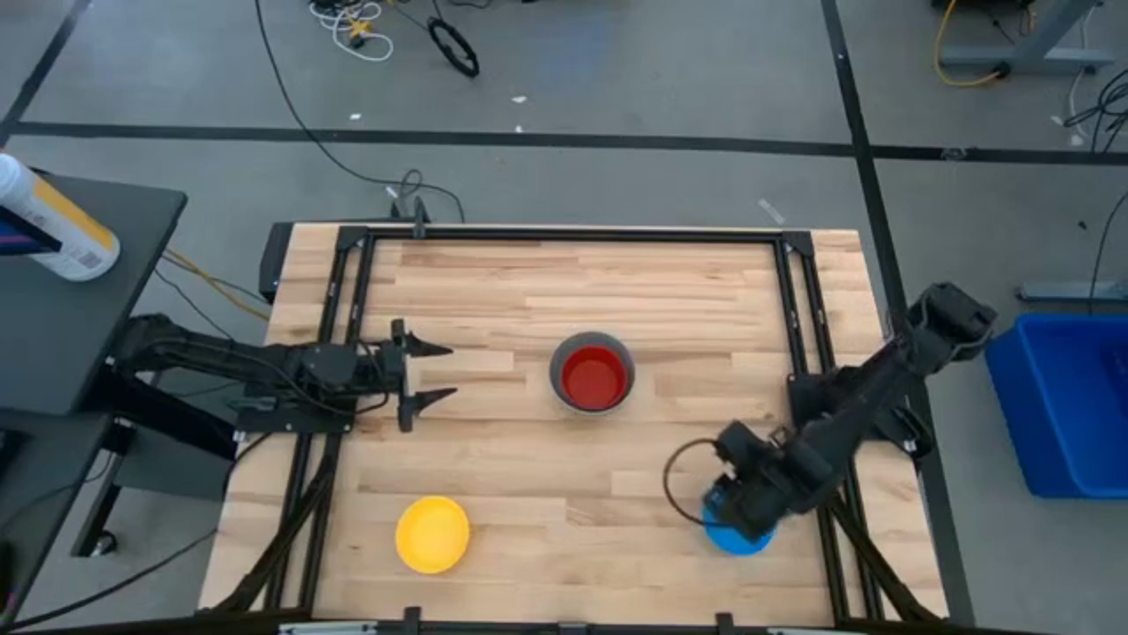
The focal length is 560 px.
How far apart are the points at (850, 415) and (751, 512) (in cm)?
16.7
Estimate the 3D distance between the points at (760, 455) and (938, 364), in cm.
26.8
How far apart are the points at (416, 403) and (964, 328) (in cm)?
75.4
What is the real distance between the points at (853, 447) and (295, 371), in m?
0.776
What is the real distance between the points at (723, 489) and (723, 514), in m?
0.034
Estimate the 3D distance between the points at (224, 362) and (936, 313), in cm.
97.5
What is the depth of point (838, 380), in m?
0.890
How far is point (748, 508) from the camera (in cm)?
70.8
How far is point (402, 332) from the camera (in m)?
0.915
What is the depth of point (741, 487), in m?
0.830
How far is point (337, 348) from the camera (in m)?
0.806
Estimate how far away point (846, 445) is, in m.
0.661
